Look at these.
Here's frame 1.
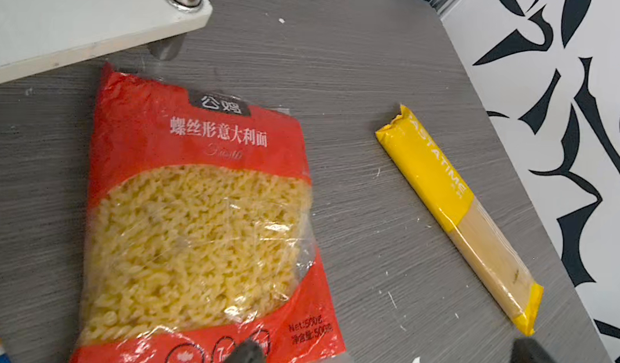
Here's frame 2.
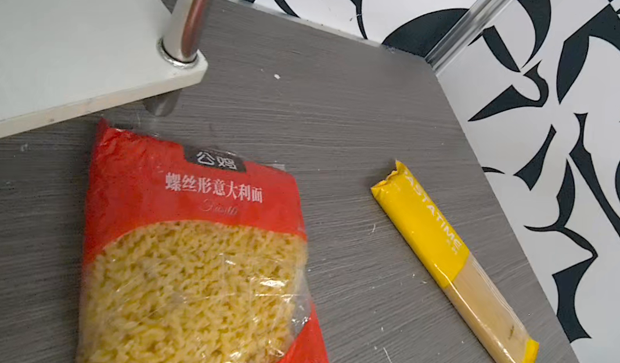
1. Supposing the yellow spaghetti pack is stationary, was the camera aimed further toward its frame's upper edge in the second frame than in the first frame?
Yes.
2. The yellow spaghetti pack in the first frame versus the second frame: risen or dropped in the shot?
Risen.
